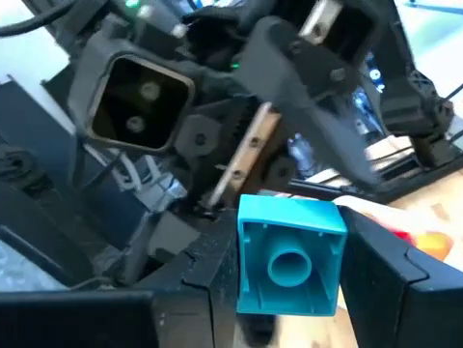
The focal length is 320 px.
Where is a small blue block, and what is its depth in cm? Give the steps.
Pixel: (293, 231)
Edges: (289, 314), (293, 199)
Apparent span = sqrt((293 - 289)**2 + (314 - 199)**2) = 115 px
Actual span ~ 3.5 cm
Depth = focal length * actual span / apparent span = 320 * 3.5 / 115 = 9.7 cm
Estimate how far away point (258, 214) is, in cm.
9.0
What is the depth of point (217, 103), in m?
0.159
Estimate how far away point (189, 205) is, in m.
0.172
